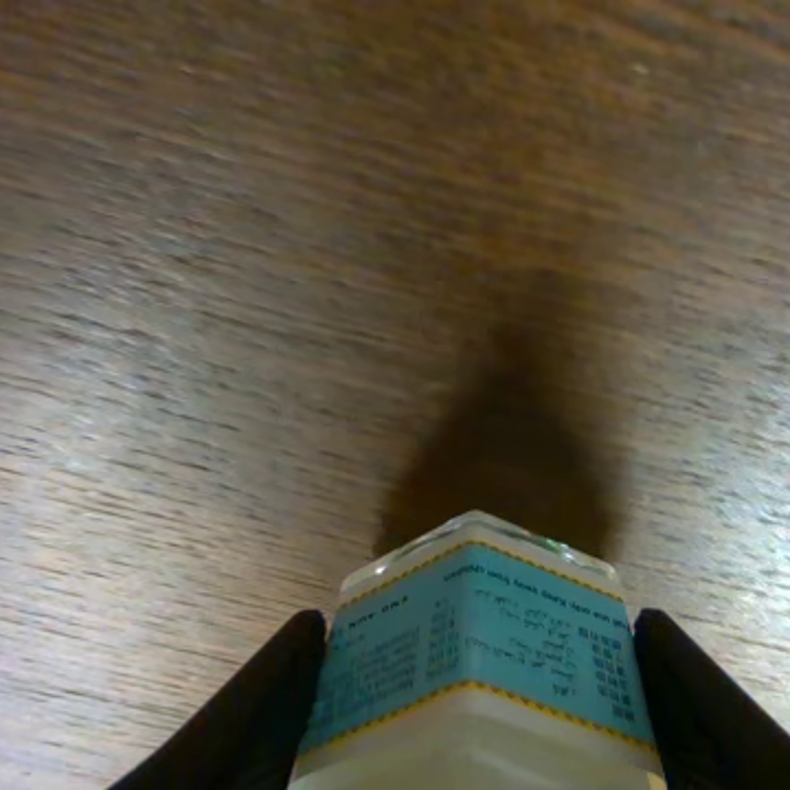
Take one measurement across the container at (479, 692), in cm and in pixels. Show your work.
Physical span ≈ 3.7 cm
Edges: (330, 650), (630, 650)
Apparent span = 630 − 330 = 300 px
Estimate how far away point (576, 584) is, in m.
0.089
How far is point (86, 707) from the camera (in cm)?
13.4
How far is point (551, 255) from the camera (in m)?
0.079
